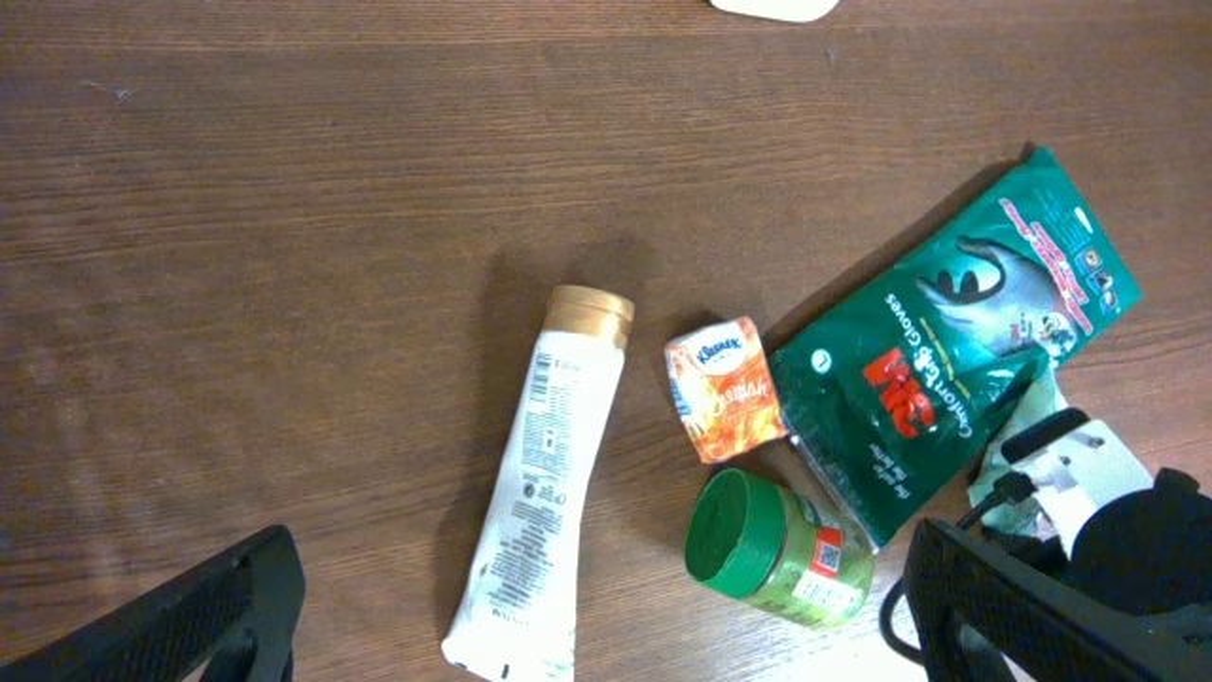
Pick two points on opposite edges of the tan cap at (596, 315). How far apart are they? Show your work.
True size ≈ 4.3 cm
Edges: (550, 304), (629, 324)
Size in the image = √((629 − 550)² + (324 − 304)²) = 81 px
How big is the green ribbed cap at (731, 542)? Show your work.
True size ≈ 6.1 cm
Edges: (714, 588), (757, 479)
Size in the image = √((757 − 714)² + (588 − 479)²) = 117 px
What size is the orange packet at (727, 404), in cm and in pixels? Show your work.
True size ≈ 7.3 cm
Edges: (705, 329), (741, 451)
Size in the image = √((741 − 705)² + (451 − 329)²) = 127 px
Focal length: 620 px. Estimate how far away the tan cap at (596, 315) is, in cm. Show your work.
Depth = focal length × true size / size in the image = 620 × 4.3 / 81 = 32.9 cm
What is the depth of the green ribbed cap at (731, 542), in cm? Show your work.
Depth = focal length × true size / size in the image = 620 × 6.1 / 117 = 32.3 cm
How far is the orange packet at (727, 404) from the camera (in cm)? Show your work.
Depth = focal length × true size / size in the image = 620 × 7.3 / 127 = 35.6 cm
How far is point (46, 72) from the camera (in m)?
0.31
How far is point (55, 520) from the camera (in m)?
0.29
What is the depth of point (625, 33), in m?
0.39
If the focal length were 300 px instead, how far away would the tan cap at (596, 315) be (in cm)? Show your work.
Depth = focal length × true size / size in the image = 300 × 4.3 / 81 = 15.9 cm
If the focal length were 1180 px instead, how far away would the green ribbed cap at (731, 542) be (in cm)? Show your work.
Depth = focal length × true size / size in the image = 1180 × 6.1 / 117 = 61.5 cm
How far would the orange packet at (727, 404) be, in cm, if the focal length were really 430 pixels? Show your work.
Depth = focal length × true size / size in the image = 430 × 7.3 / 127 = 24.7 cm
